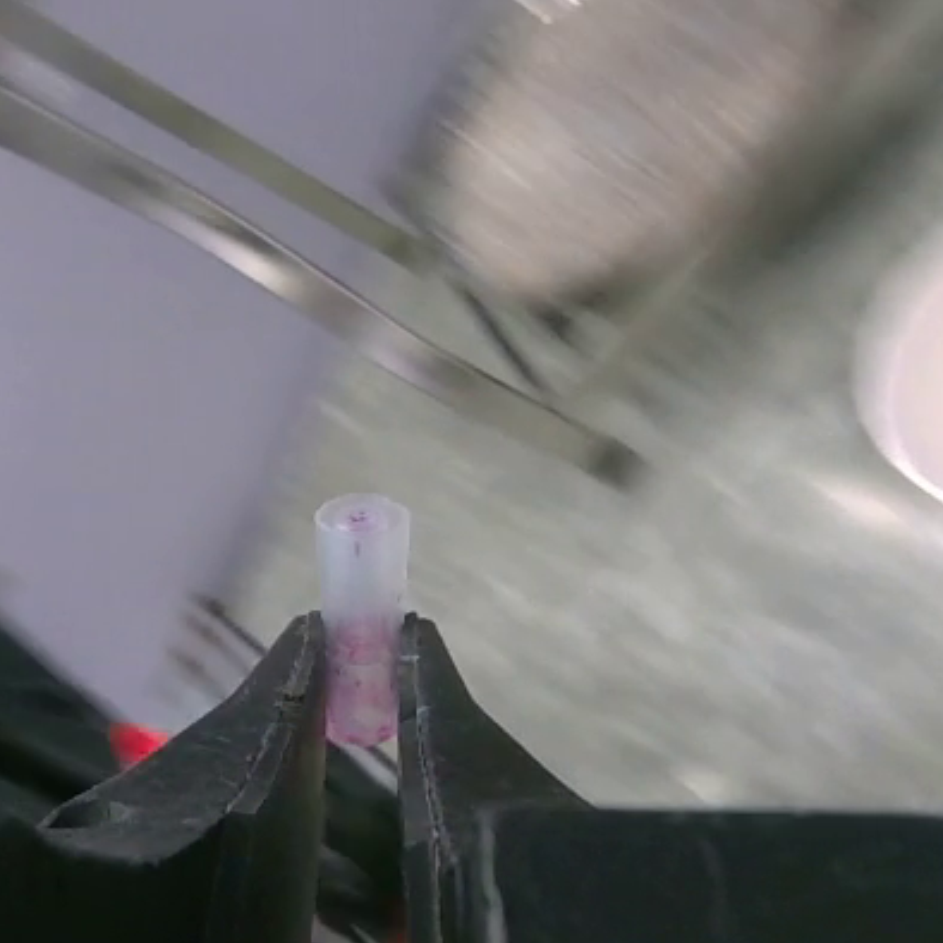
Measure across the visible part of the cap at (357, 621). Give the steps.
Actual span ≈ 1.2 cm
Opposite edges: (324, 621), (400, 621)
Apparent span = 400 - 324 = 76 px
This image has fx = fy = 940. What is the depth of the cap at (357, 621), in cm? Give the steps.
Distance from the camera = focal length × actual span / apparent span = 940 × 1.2 / 76 = 14.8 cm
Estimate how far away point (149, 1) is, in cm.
60.1
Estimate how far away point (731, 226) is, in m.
0.41
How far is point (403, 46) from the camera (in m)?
0.70
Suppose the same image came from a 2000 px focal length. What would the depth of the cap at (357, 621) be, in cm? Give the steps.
Distance from the camera = focal length × actual span / apparent span = 2000 × 1.2 / 76 = 31.6 cm
